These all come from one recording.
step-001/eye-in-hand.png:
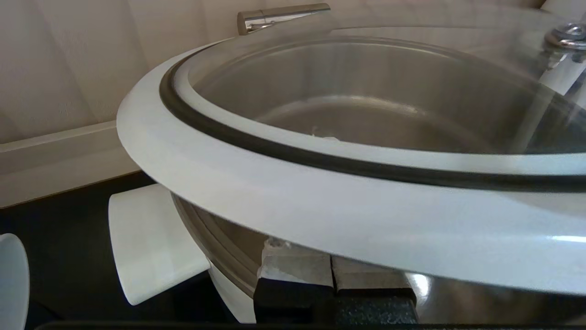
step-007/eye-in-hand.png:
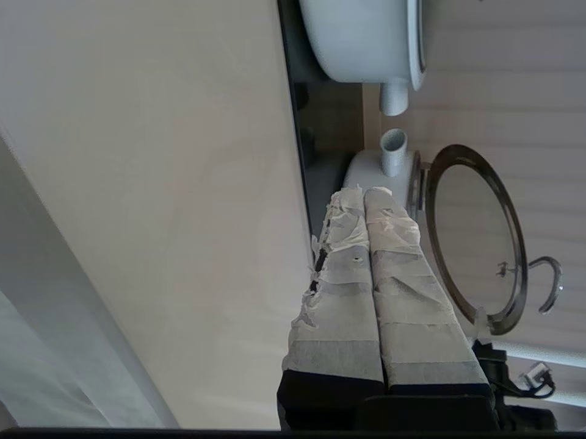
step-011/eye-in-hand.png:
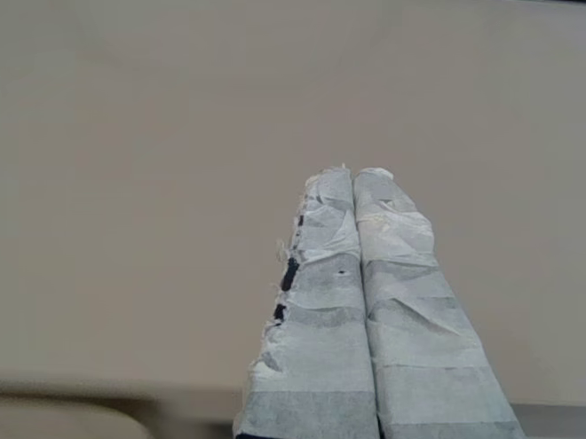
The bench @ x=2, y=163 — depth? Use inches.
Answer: 11.5
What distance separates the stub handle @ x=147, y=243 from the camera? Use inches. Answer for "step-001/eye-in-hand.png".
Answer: 6.7
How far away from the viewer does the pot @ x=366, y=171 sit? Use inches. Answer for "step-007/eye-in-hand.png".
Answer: 26.0
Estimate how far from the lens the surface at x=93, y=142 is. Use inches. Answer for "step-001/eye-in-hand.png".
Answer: 14.8
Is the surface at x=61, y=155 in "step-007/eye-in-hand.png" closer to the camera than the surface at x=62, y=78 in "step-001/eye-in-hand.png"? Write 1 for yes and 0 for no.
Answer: 1
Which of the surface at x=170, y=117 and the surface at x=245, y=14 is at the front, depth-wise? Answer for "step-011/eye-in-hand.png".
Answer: surface at x=170, y=117
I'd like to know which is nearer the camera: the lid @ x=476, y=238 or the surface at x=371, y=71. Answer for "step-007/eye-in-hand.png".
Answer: surface at x=371, y=71
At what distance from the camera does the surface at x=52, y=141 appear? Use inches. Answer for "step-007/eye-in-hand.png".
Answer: 7.1
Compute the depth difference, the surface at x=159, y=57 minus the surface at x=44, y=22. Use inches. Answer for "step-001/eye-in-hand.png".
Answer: 2.5
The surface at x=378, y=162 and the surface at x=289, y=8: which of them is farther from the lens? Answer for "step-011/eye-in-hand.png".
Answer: surface at x=289, y=8
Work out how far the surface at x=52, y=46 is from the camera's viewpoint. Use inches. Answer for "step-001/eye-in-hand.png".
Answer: 12.6
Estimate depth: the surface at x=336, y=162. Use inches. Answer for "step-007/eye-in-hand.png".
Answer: 24.2
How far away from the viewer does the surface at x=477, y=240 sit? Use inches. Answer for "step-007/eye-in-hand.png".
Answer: 36.0
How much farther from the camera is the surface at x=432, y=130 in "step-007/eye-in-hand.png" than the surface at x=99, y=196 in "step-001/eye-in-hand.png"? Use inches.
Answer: 19.2
